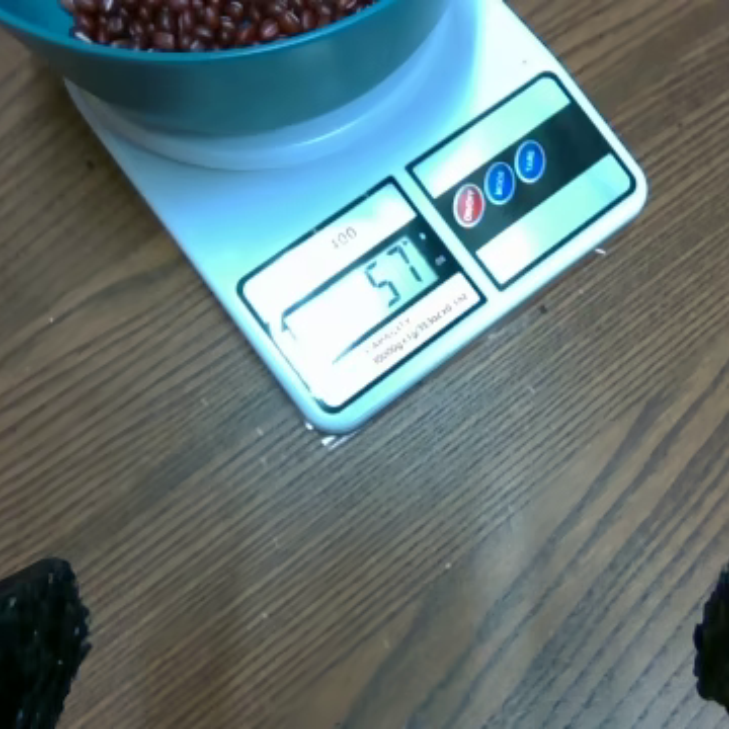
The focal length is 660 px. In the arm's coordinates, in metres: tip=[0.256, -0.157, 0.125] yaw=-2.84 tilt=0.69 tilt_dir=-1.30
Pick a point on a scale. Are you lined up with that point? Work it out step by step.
Scale: pixel (375, 223)
Spot straight below the gripper: (394, 557)
Error right in the image ~ -0.008 m
Error up in the image ~ 0.112 m
Image right, in the arm's axes = (cos(yaw), sin(yaw)) = (cos(-2.84), sin(-2.84)) = (-0.955, -0.297)
Image up, in the arm's axes = (-sin(yaw), cos(yaw)) = (0.297, -0.955)
Move = error right * image right + error up * image up = -0.008 * (-0.955, -0.297) + 0.112 * (0.297, -0.955) = (0.041, -0.105) m
Target = tip + move = (0.256, -0.157) + (0.041, -0.105) = (0.297, -0.262) m
Length of the move = sqrt(0.041**2 + (-0.105)**2) = 0.113 m
Lined up (within 0.02 m)? 0.113 >= 0.02, so no
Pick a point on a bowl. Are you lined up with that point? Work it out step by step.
Bowl: pixel (254, 90)
Spot straight below the gripper: (394, 557)
Error right in the image ~ -0.039 m
Error up in the image ~ 0.118 m
Image right, in the arm's axes = (cos(yaw), sin(yaw)) = (cos(-2.84), sin(-2.84)) = (-0.955, -0.297)
Image up, in the arm's axes = (-sin(yaw), cos(yaw)) = (0.297, -0.955)
Move = error right * image right + error up * image up = -0.039 * (-0.955, -0.297) + 0.118 * (0.297, -0.955) = (0.072, -0.101) m
Target = tip + move = (0.256, -0.157) + (0.072, -0.101) = (0.328, -0.258) m
Length of the move = sqrt(0.072**2 + (-0.101)**2) = 0.124 m
Lined up (within 0.02 m)? 0.124 >= 0.02, so no
